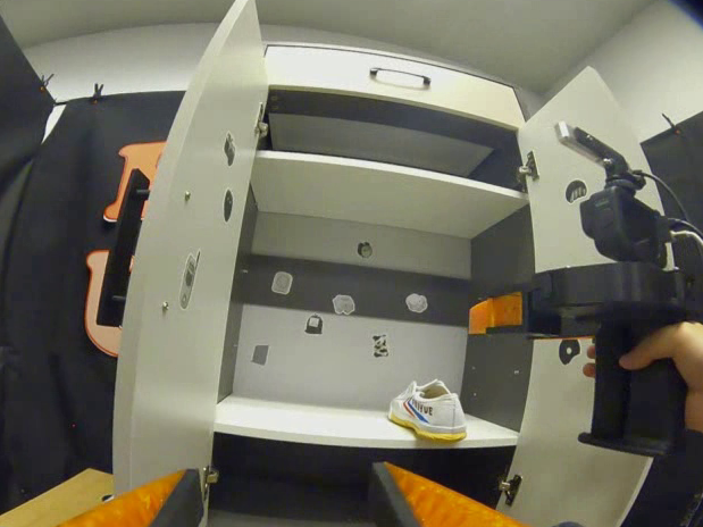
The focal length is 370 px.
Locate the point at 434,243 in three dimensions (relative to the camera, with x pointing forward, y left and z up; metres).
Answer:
(0.810, -0.189, 0.053)

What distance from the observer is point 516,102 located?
0.627 meters

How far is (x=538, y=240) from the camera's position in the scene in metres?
0.546

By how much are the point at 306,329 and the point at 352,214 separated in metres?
0.291

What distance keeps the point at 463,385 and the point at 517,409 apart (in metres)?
0.212

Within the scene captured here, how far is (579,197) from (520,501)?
0.513m

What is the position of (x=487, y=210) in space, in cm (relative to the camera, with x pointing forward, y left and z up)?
(65.9, -26.3, 11.9)

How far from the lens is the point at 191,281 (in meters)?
0.292

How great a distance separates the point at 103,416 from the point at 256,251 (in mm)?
627

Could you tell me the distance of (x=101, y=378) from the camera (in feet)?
2.286

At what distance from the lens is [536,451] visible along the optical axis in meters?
0.422

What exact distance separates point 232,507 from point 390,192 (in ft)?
2.187

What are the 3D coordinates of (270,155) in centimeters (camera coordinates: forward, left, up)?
(55.0, 12.2, 20.0)

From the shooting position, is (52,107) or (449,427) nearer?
(449,427)

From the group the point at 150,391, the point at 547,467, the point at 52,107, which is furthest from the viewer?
the point at 52,107

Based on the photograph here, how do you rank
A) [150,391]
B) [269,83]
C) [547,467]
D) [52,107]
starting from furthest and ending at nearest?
[52,107] > [269,83] > [547,467] > [150,391]

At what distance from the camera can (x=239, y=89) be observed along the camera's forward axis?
368 mm

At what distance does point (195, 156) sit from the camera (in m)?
0.266

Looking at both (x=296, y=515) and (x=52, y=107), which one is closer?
(x=296, y=515)

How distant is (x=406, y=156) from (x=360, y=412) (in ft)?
2.026

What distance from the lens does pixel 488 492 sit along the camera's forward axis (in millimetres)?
491

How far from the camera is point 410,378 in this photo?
2.423 feet

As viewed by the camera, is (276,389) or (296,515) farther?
(276,389)
